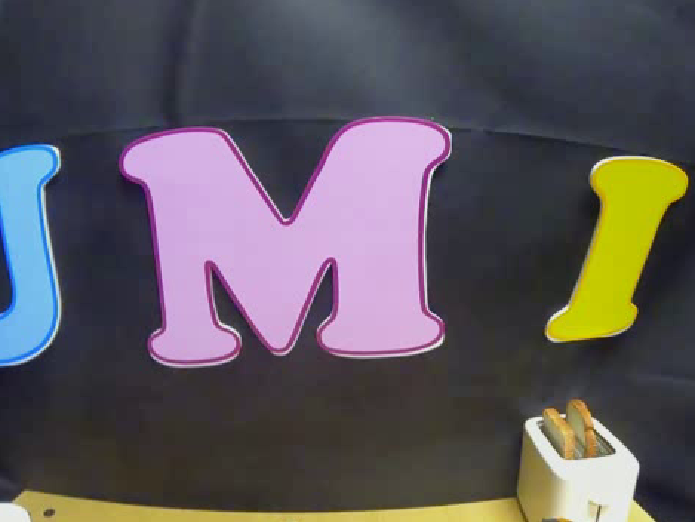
est. distance pixel (449,123) to the toaster at (578,470): 50 cm
true distance pixel (455,304) to pixel (388,64): 33 cm
the toaster at (578,470) camera distance: 49 cm
pixel (455,304) range from camera: 56 cm
